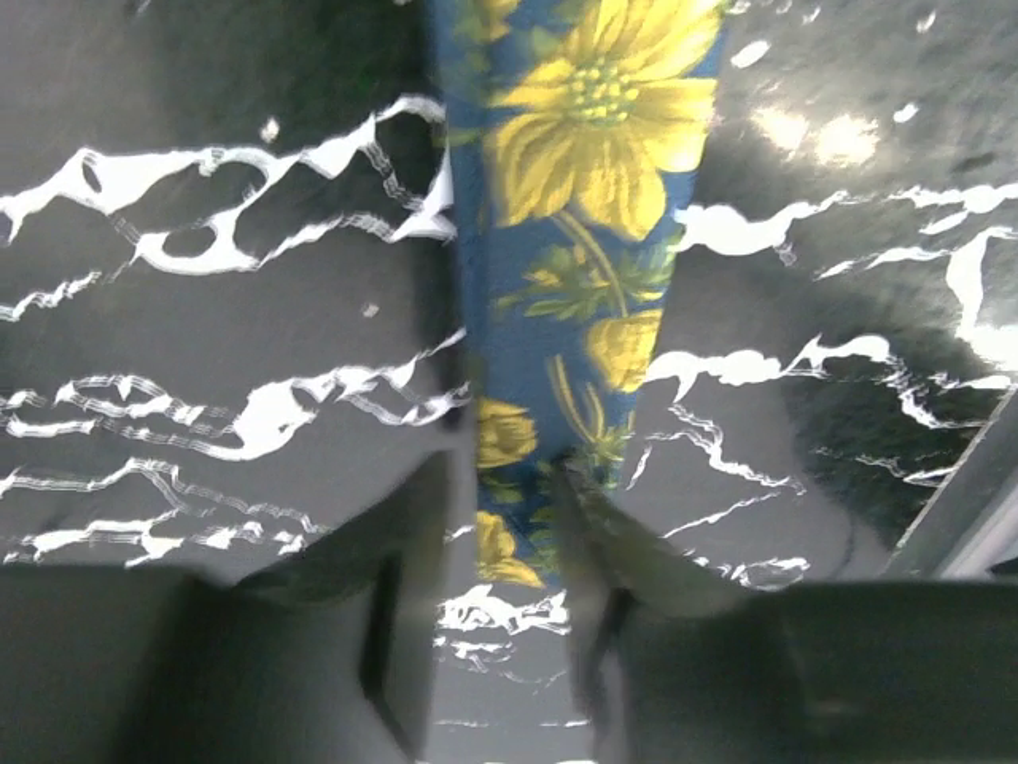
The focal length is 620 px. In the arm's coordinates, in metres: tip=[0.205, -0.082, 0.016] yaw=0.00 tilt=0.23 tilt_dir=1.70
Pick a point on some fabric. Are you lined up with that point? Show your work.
Fabric: pixel (581, 99)
Going straight down, the gripper lands at: (503, 468)
Gap right in the image ≈ 0.011 m
Gap up in the image ≈ 0.085 m
Image right, in the arm's axes = (cos(yaw), sin(yaw)) = (cos(0.00), sin(0.00)) = (1.000, 0.000)
Image up, in the arm's axes = (-sin(yaw), cos(yaw)) = (0.000, 1.000)
Move = gap right × image right + gap up × image up = 0.011 × (1.000, 0.000) + 0.085 × (0.000, 1.000) = (0.011, 0.085) m
New position = tip + move = (0.205, -0.082) + (0.011, 0.085) = (0.216, 0.003) m
Length of the move = √(0.011² + 0.085²) = 0.086 m
Lined up (within 0.02 m)? 0.086 ≥ 0.02, so no
